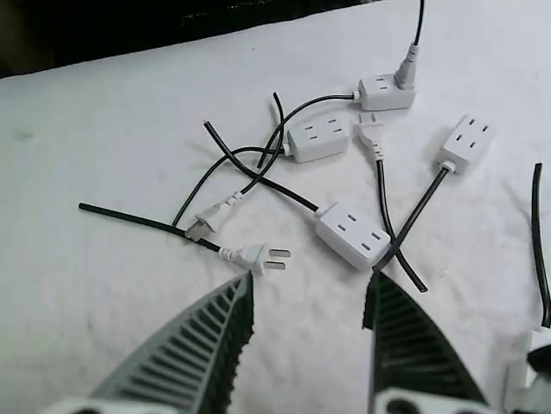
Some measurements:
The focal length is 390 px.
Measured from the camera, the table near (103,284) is 26.3 cm away.
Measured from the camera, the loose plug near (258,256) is 25.7 cm away.
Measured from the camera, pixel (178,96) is 33.7 cm away.
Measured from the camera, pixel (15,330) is 25.1 cm away.
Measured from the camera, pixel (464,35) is 34.1 cm away.
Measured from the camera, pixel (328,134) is 29.7 cm away.
